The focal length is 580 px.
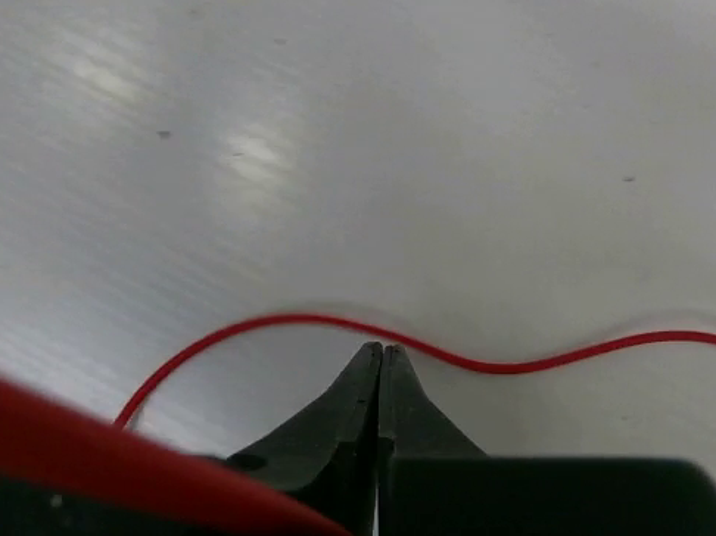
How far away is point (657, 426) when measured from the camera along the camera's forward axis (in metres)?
0.164

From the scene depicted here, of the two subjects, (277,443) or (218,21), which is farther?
(218,21)

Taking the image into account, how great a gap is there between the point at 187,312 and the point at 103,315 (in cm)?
2.4

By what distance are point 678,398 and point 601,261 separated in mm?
48

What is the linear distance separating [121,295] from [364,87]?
9.1cm

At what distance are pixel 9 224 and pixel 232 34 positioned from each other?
0.269ft

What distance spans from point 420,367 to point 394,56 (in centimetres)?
8.9

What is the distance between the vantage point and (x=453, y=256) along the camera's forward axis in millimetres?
165

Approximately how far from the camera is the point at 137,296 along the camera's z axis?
16.9 cm

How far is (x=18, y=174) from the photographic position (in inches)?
6.66

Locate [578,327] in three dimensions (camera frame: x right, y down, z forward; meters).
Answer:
(0.065, 0.017, 0.164)

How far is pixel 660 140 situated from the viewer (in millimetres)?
162

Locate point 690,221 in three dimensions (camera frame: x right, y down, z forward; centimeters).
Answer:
(9.8, -1.4, 16.3)

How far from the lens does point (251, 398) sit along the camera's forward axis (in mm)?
168

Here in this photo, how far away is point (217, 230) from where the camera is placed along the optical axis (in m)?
0.168

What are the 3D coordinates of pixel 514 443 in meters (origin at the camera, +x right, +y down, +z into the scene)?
(0.046, 0.052, 0.166)

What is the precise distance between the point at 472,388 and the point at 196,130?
0.108 metres

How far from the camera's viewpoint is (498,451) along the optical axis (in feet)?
0.545

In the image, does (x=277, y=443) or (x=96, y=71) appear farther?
(x=96, y=71)

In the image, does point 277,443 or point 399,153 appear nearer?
point 277,443

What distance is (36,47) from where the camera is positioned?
168mm
